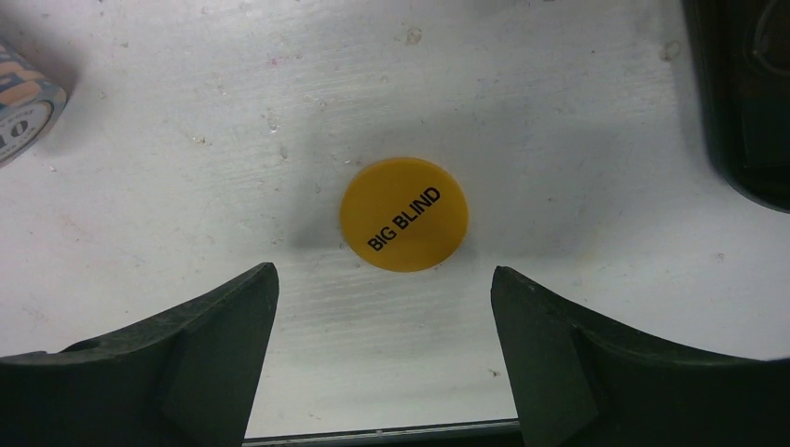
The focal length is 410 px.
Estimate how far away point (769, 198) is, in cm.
12.8
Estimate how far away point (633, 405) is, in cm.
6.3
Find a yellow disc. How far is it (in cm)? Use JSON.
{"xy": [404, 211], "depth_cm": 15.0}
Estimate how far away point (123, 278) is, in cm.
17.6
